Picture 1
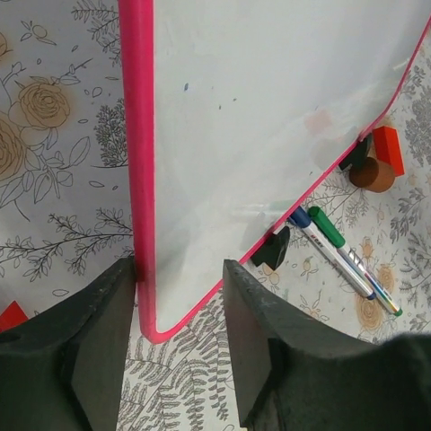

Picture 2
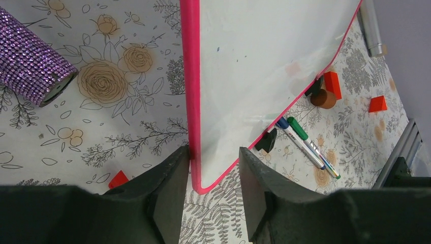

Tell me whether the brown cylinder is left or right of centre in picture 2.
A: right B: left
A: right
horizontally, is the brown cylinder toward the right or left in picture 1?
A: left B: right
B: right
